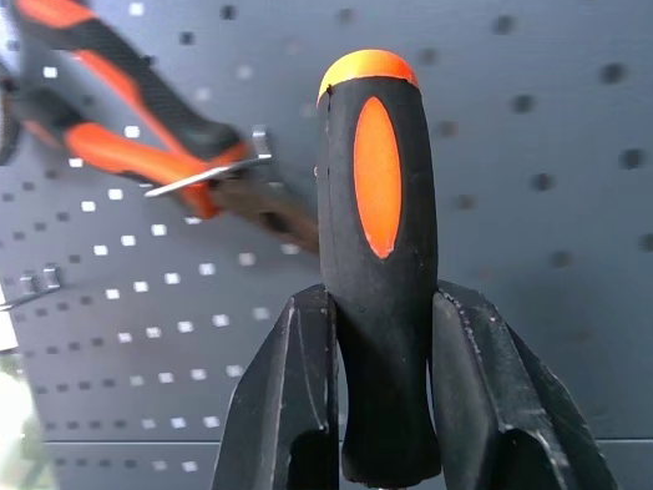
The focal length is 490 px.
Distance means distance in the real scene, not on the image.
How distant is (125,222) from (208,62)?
0.084m

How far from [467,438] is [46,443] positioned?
29.5 centimetres

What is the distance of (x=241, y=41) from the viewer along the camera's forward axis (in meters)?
0.187

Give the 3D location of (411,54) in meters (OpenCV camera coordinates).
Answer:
(0.028, -0.063, 0.162)

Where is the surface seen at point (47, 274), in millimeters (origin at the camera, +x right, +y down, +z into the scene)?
(-142, 15, 251)

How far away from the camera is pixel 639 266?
149mm

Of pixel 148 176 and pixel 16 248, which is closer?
pixel 148 176

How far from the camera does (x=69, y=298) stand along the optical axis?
0.823ft

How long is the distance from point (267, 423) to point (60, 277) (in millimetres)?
225

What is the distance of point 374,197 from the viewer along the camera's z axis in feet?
0.297

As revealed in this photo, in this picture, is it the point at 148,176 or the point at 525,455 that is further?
the point at 148,176

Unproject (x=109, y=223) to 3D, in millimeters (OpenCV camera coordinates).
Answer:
(-101, -10, 231)

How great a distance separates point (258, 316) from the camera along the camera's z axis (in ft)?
0.681

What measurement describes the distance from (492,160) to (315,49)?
73 millimetres

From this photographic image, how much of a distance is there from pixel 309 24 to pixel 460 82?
0.058 m

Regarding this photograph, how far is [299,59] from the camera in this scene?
179 mm

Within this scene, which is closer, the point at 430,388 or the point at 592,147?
the point at 430,388

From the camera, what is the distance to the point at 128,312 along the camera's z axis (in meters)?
0.237

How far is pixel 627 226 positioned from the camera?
5.82 inches

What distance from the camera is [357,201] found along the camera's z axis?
91mm

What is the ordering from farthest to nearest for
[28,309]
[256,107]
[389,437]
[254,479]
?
1. [28,309]
2. [256,107]
3. [389,437]
4. [254,479]

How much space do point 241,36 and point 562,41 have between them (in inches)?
4.41

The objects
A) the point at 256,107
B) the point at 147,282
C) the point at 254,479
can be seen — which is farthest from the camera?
the point at 147,282
